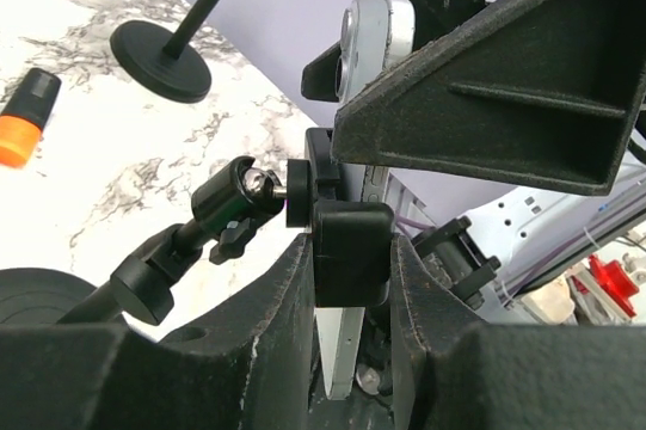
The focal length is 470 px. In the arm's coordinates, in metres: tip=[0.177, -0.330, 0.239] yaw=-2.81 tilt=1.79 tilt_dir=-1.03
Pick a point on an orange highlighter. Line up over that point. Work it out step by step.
Orange highlighter: at (18, 127)
Where the gripper would land: (352, 245)
Error right in the picture ≈ -0.150 m
Error up in the picture ≈ 0.185 m
Picture right, in the arm's axes = (cos(yaw), sin(yaw)) = (cos(-2.81), sin(-2.81)) = (-0.946, -0.326)
Picture up, in the arm's axes = (-sin(yaw), cos(yaw)) = (0.326, -0.946)
Move = error right · picture right + error up · picture up = -0.150 · (-0.946, -0.326) + 0.185 · (0.326, -0.946) = (0.202, -0.126) m
New position = tip + move = (0.177, -0.330) + (0.202, -0.126) = (0.379, -0.456) m
Distance to move = √(0.202² + (-0.126)²) = 0.238 m
Already lined up (within 0.02 m)? 0.238 ≥ 0.02, so no
